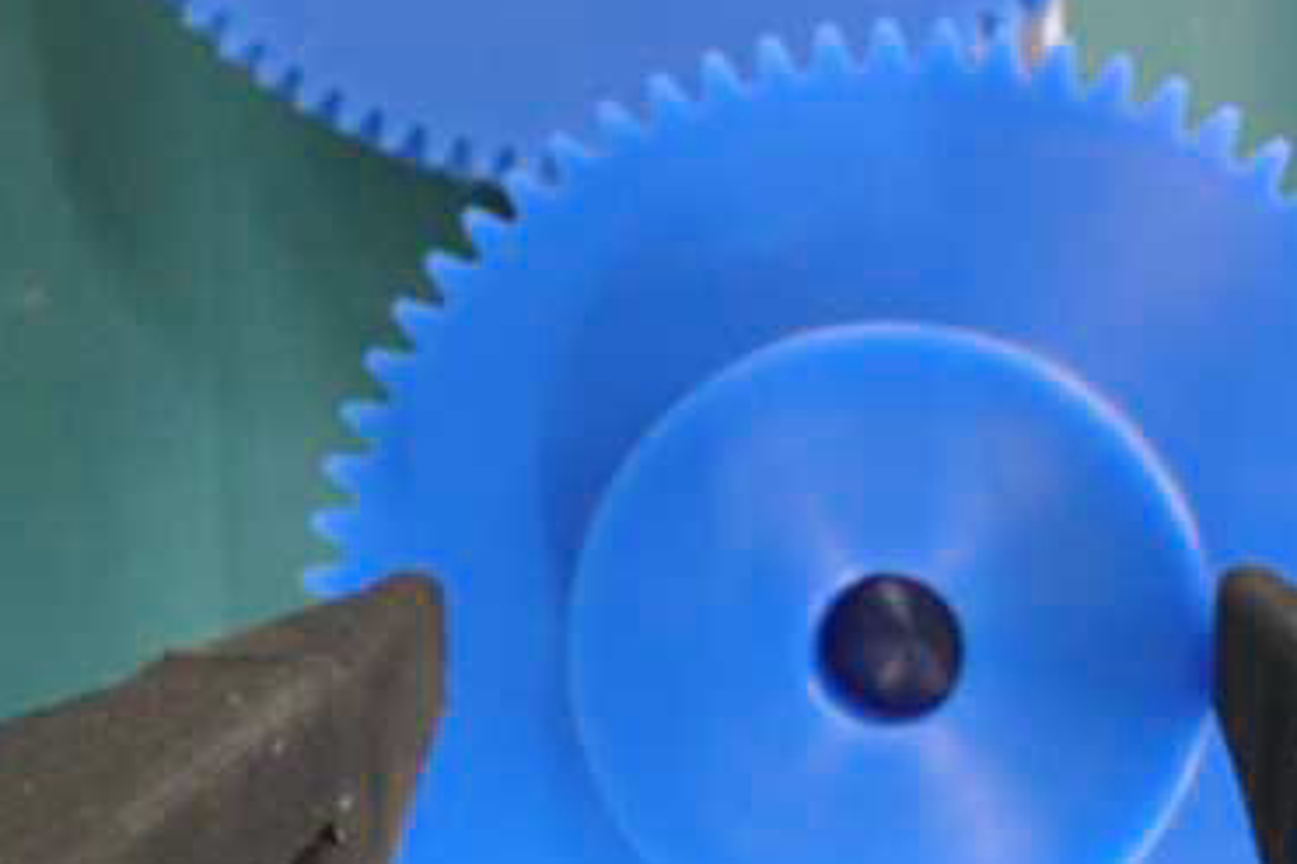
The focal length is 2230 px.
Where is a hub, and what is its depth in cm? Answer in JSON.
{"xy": [893, 634], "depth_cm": 16.6}
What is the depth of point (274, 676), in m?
0.13
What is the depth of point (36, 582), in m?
0.26
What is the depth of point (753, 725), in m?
0.17
